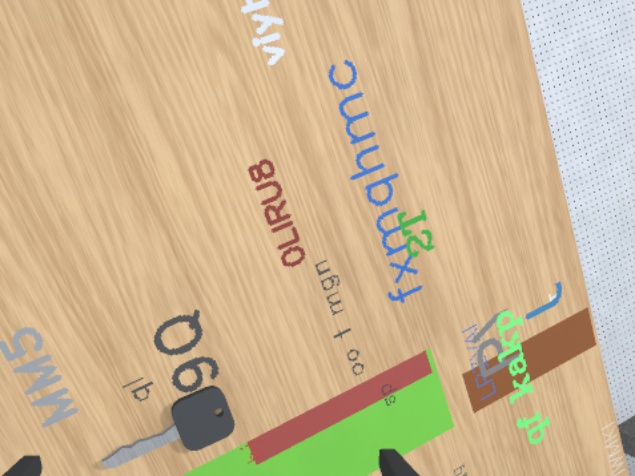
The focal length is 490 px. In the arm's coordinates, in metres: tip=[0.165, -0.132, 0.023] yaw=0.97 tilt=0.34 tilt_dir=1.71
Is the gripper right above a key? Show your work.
Key: at (185, 426)
Where the gripper would land: (179, 384)
Gap right in the picture ≈ 0.002 m
Gap up in the picture ≈ -0.018 m
Picture right, in the arm's axes = (cos(yaw), sin(yaw)) = (cos(0.97), sin(0.97)) = (0.565, 0.825)
Picture up, in the arm's axes = (-sin(yaw), cos(yaw)) = (-0.825, 0.565)
Move = gap right × picture right + gap up × picture up = 0.002 × (0.565, 0.825) + (-0.018) × (-0.825, 0.565) = (0.016, -0.009) m
Target = tip + move = (0.165, -0.132) + (0.016, -0.009) = (0.181, -0.141) m
Length of the move = √(0.016² + (-0.009)²) = 0.018 m
Lined up (within 0.02 m)? 0.018 < 0.02, so yes
